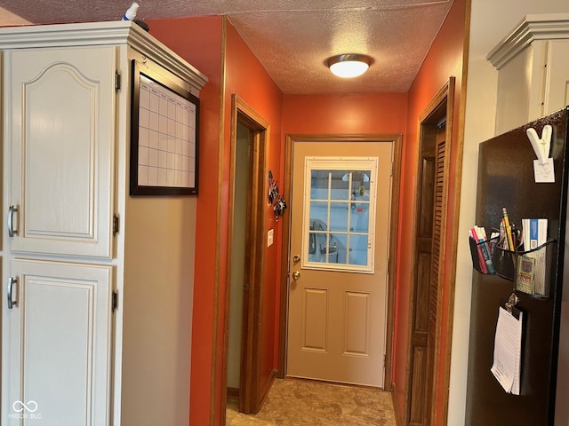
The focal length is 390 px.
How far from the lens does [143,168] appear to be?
1.48 m

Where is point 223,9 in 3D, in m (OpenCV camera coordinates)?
(-0.28, -0.93, 1.80)

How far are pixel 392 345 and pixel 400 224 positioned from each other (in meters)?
1.00

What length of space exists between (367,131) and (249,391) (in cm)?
216

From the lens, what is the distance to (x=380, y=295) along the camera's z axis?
3223 mm

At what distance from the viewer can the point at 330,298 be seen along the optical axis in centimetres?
330

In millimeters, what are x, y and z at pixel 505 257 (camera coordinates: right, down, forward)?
(671, 136, 1198)

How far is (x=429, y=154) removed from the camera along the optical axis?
2424 mm

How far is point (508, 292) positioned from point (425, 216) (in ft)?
4.48

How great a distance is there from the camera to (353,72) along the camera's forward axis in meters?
2.39

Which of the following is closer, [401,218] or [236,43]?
[236,43]

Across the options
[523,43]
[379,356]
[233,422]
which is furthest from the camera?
[379,356]

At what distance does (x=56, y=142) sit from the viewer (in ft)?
4.70

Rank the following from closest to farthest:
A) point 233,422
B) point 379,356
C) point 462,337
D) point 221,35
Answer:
point 462,337
point 221,35
point 233,422
point 379,356

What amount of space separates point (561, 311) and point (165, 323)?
144 centimetres

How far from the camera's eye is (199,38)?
1.89 m

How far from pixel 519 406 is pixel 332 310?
226 cm

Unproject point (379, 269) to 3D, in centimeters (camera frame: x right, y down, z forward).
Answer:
(77, 46, 322)

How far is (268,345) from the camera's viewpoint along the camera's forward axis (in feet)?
10.3

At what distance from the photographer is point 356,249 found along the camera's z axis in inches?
128

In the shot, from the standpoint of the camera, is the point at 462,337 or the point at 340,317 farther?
the point at 340,317

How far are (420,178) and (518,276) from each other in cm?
145

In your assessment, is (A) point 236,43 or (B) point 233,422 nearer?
(A) point 236,43
